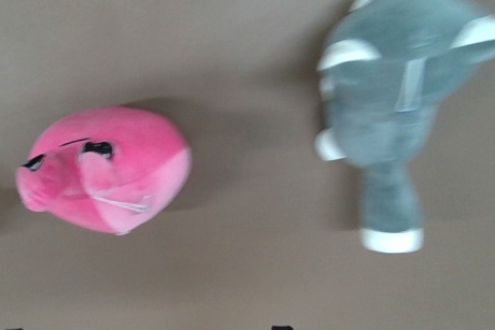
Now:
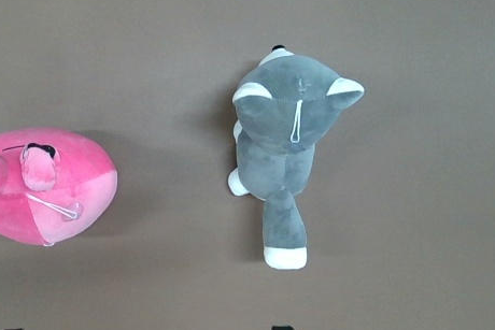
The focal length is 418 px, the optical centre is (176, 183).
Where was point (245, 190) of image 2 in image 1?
[340, 155]
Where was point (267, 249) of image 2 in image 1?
[367, 232]
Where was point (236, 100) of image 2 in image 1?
[329, 67]
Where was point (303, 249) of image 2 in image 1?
[415, 232]
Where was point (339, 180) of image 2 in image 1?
[464, 131]
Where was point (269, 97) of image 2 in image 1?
[373, 59]
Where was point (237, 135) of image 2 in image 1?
[328, 92]
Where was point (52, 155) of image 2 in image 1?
[109, 156]
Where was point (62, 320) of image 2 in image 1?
[149, 290]
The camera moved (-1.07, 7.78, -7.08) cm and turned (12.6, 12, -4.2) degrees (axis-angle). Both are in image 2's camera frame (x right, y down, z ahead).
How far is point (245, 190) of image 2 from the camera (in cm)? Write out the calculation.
In image 1: (340, 155)
Lens distortion: small
Corrected for the turn = (340, 155) rotated by (-12.6, -12, 4.2) degrees = (245, 255)
Parallax in y = 255 - 190 = 65 px
Pixels from centre = 255 - 183 = 72 px
Depth = (focal length * move down - pixels from centre * move ahead) / parallax = (418 * 7.78 - 72 * (-7.08)) / 65 = (3252.04 - (-509.76)) / 65 = 3761.8 / 65 = 57.9 cm
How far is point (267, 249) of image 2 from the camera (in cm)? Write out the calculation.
In image 1: (367, 232)
Lens distortion: small
Corrected for the turn = (367, 232) rotated by (-12.6, -12, 4.2) degrees = (269, 333)
Parallax in y = 333 - 249 = 84 px
Pixels from centre = 333 - 183 = 150 px
Depth = (focal length * move down - pixels from centre * move ahead) / parallax = (418 * 7.78 - 150 * (-7.08)) / 84 = (3252.04 - (-1062)) / 84 = 4314.04 / 84 = 51.4 cm
